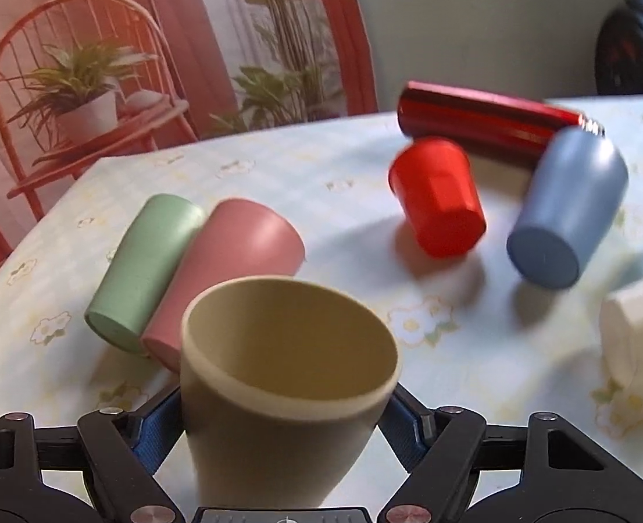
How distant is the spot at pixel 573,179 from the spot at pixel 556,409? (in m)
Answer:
0.136 meters
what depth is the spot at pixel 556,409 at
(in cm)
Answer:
18.8 centimeters
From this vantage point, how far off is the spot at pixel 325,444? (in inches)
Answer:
3.8 inches
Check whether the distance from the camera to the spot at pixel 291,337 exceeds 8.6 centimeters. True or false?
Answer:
true
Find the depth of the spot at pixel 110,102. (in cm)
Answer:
78.9 centimeters
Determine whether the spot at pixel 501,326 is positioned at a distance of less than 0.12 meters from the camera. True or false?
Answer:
false
